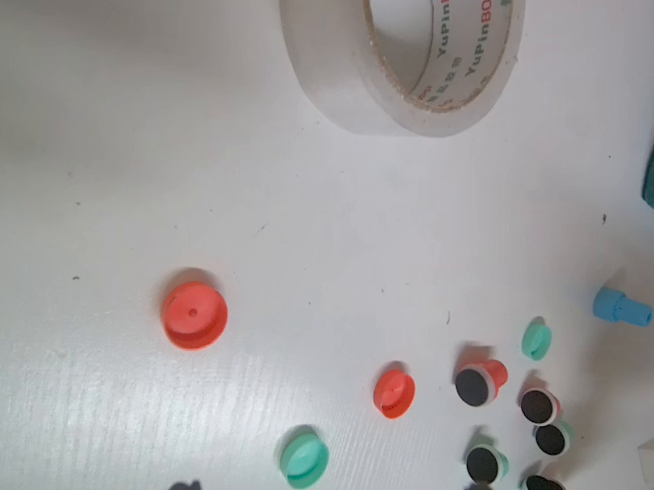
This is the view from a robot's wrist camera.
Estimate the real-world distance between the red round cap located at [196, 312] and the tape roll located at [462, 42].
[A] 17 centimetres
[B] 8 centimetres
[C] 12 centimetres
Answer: [A]
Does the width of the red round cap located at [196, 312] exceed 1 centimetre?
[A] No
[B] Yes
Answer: [B]
